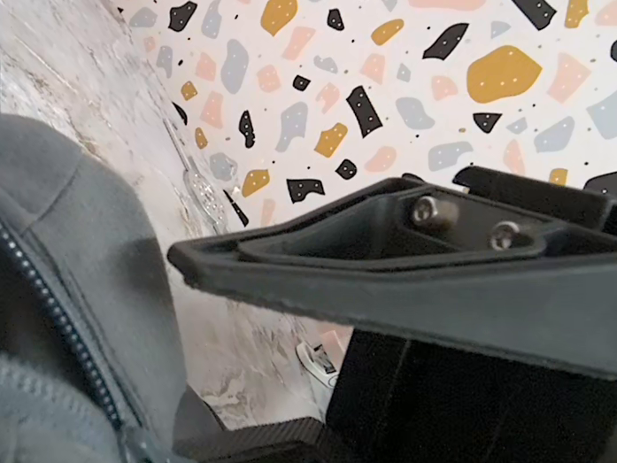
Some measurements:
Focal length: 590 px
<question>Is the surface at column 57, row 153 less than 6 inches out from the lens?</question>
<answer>yes</answer>
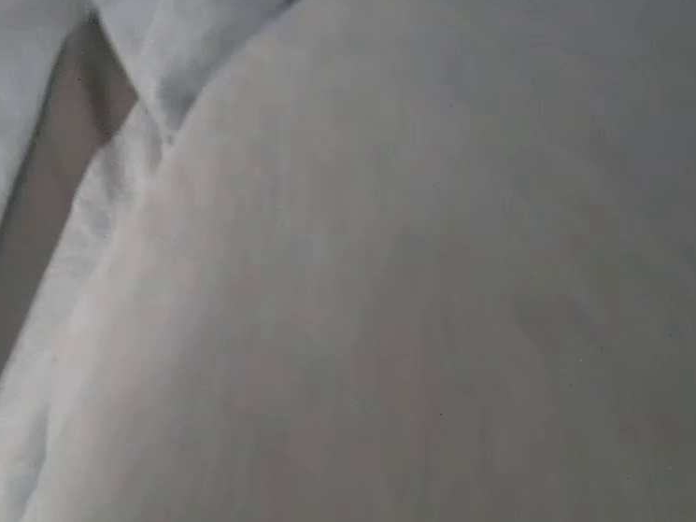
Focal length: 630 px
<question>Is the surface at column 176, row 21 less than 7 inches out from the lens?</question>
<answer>yes</answer>
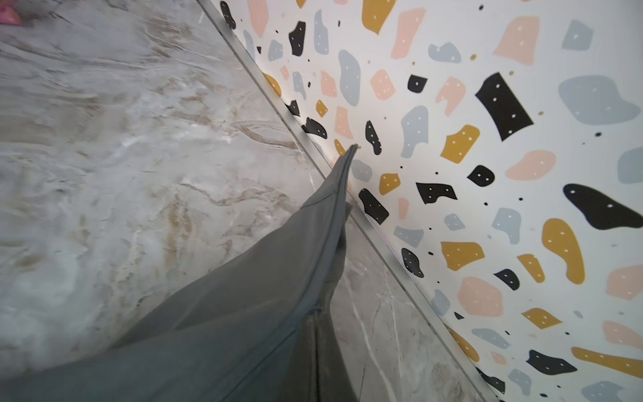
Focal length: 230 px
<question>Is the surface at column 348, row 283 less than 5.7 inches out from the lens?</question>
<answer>no</answer>
